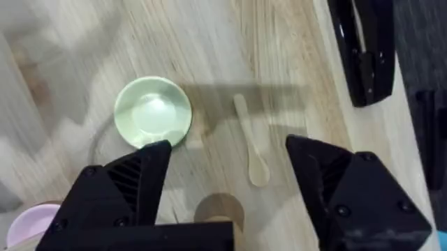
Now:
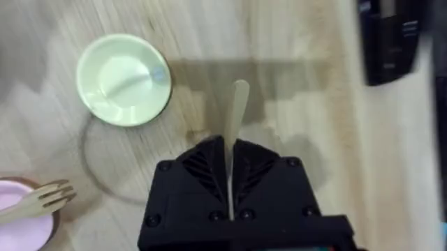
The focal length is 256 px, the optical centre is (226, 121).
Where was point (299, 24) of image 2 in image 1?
[293, 60]
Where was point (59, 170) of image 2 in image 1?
hidden
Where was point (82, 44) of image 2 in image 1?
[117, 85]
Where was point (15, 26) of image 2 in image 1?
[64, 73]
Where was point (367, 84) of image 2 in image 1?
[355, 105]
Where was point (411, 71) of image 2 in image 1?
[392, 93]
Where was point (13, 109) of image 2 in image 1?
[59, 140]
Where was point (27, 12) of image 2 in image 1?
[74, 62]
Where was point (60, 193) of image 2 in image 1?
hidden
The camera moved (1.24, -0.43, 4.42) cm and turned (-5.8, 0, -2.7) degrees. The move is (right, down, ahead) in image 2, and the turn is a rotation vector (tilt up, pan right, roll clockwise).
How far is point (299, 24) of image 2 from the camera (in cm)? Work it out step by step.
In image 1: (293, 60)
Lens distortion: small
Without the rotation = (293, 60) rotated by (5.8, 0, 2.7) degrees = (298, 35)
Parallax in y = 35 - 24 = 11 px
Pixels from centre = 35 - 121 = -86 px
Depth = (focal length × move down - pixels from centre × move ahead) / parallax = (256 × (-0.43) - (-86) × 4.42) / 11 = (-110.08 - (-380.12)) / 11 = 270.04 / 11 = 24.5 cm
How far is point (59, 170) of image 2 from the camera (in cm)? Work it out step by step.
In image 1: hidden, so can't triangulate
Depth by eye ≈ 24.6 cm
